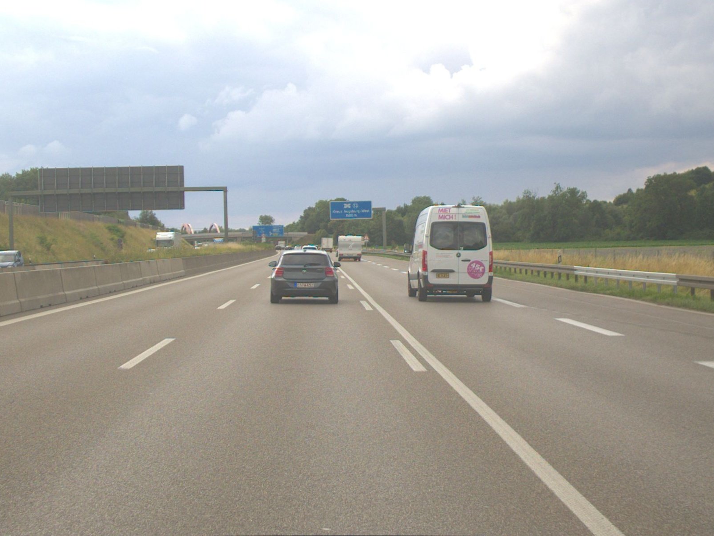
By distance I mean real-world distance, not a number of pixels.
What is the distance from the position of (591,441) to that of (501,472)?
2115 mm

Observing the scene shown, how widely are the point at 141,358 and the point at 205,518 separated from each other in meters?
12.3

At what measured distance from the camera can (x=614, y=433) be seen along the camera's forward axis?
43.1 ft

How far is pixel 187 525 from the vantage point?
8622mm

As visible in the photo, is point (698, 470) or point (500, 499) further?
point (698, 470)

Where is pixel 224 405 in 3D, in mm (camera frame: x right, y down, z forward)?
(-1291, 1333, 14889)

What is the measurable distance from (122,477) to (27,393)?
6.11 metres

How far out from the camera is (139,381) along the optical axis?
17.4 m

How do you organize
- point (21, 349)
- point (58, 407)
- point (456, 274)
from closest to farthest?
1. point (58, 407)
2. point (21, 349)
3. point (456, 274)

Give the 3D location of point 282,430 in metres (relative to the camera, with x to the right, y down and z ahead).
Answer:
(-0.63, 1.37, 12.91)

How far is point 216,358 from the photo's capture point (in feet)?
69.3

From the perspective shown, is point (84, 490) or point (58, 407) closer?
point (84, 490)

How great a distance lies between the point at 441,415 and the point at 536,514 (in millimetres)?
5221

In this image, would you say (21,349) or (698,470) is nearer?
(698,470)

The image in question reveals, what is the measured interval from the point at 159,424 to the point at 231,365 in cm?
667

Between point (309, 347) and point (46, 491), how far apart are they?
1398 cm

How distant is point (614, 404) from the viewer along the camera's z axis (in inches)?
619

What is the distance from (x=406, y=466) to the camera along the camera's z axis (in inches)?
428

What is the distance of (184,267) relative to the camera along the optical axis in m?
70.2

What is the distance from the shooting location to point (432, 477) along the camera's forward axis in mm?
10541

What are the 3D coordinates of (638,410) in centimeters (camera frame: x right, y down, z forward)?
(277, 139, 1512)

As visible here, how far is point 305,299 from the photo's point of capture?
38547 millimetres

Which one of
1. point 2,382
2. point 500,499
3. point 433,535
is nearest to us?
point 433,535
